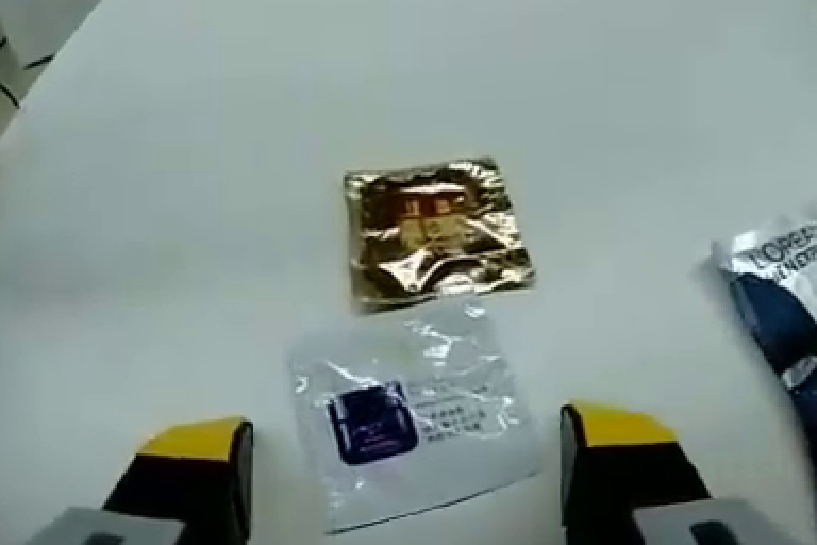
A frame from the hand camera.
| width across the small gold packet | 62 millimeters |
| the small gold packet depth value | 169 millimeters |
